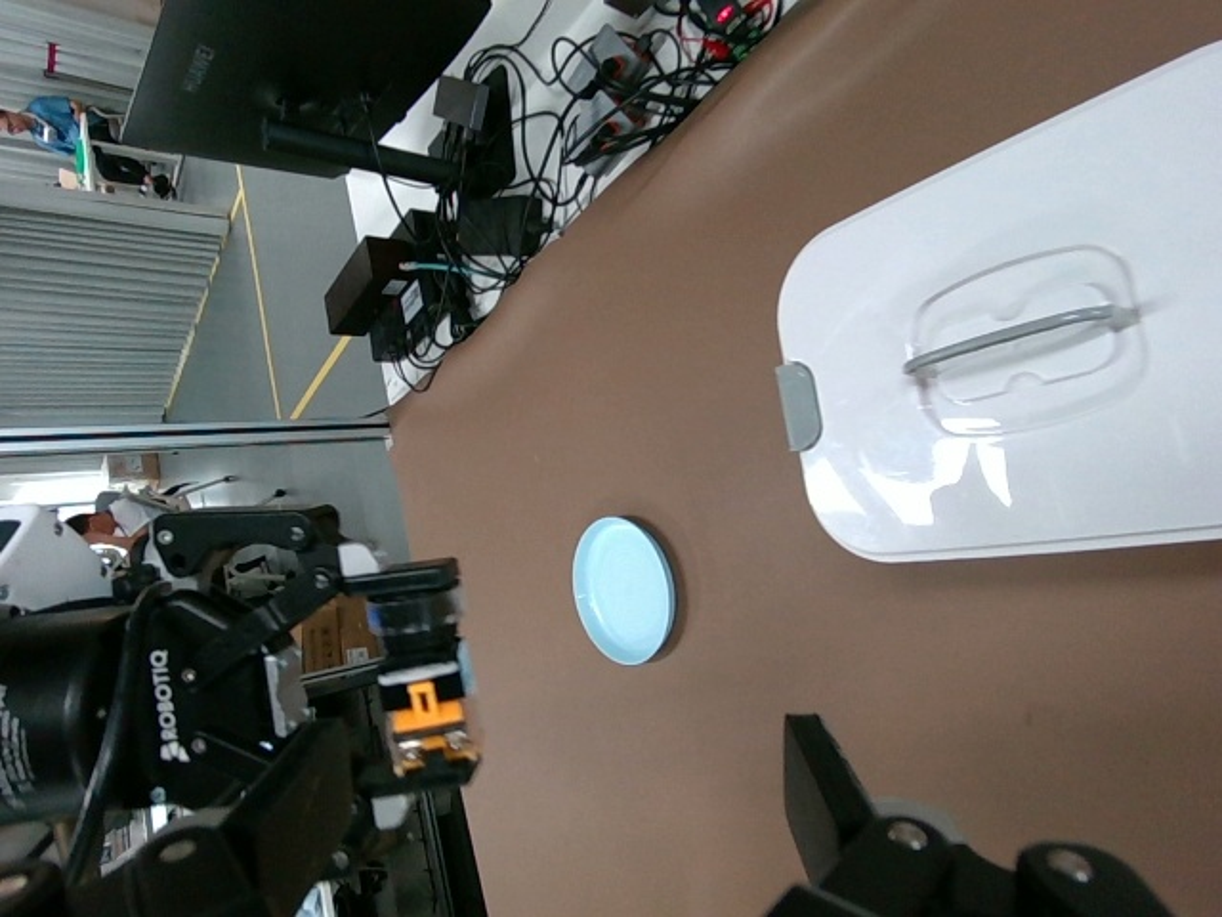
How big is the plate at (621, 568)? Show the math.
Physical span: about 18.2 cm
Opposite edges: (624, 518), (624, 663)
Apparent span = 663 - 518 = 145 px
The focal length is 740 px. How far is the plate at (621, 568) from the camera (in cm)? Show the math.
Depth = focal length * physical span / apparent span = 740 * 18.2 / 145 = 92.9 cm
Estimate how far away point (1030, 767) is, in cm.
57.2
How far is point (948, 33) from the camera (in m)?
0.594
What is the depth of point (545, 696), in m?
1.082
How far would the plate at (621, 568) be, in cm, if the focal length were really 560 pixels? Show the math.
Depth = focal length * physical span / apparent span = 560 * 18.2 / 145 = 70.3 cm
